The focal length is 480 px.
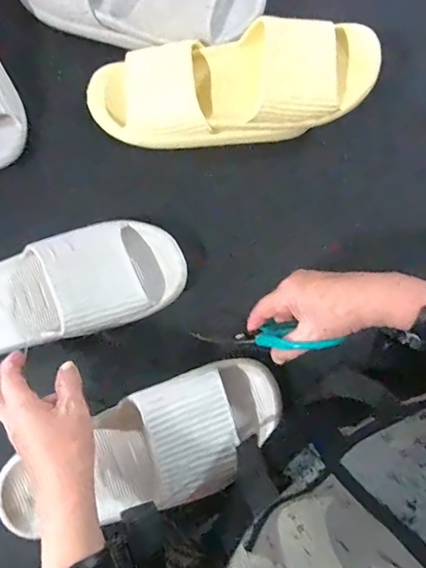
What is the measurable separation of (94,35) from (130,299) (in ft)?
1.093

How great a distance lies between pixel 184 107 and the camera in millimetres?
535

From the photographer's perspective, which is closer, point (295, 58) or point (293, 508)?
point (293, 508)

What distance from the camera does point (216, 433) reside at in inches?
18.16

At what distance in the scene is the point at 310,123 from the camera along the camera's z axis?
20.91 inches

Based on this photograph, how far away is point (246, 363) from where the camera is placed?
0.503 metres

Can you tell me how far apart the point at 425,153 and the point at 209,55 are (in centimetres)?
64.2

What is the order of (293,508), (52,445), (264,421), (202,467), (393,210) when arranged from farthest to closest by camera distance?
(393,210), (264,421), (202,467), (52,445), (293,508)

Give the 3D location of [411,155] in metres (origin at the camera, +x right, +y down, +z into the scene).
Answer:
(0.421, -0.272, 0.999)

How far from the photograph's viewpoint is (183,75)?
52.8 cm

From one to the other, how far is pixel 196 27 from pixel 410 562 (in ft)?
1.768

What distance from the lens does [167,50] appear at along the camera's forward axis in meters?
0.535

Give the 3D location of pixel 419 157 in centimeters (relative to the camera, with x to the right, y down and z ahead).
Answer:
(43.5, -26.7, 99.7)

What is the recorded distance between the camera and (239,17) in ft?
1.822

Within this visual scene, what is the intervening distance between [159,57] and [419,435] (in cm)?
47.1

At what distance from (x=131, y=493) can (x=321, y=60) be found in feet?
1.589

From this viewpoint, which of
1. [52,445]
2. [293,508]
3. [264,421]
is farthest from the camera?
[264,421]

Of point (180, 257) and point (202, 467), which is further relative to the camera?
point (180, 257)

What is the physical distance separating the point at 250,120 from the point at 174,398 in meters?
0.315

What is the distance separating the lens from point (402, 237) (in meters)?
1.087

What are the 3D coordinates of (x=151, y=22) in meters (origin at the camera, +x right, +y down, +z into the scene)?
(-0.072, -0.308, 0.548)

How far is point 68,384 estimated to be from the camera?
1.371 ft
